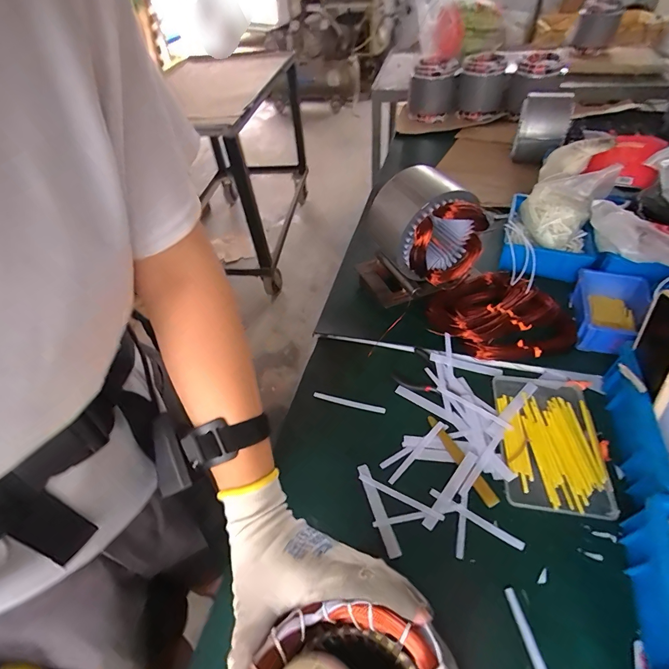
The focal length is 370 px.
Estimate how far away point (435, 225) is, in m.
0.545
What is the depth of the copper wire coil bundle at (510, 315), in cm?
59.5
